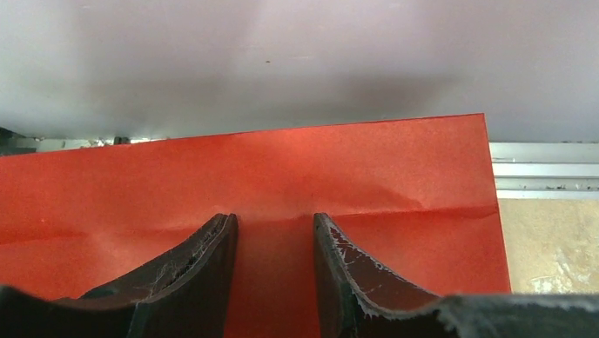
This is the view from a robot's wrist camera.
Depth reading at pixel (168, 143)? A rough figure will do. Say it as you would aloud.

six inches

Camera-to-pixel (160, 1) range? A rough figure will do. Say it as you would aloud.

five inches

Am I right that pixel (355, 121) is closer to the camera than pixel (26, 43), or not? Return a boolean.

false

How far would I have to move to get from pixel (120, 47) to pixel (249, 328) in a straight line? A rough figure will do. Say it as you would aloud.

five inches

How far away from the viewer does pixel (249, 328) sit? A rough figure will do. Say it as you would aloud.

six inches

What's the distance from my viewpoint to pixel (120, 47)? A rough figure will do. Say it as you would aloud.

six inches

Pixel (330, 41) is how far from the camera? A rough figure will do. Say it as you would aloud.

six inches

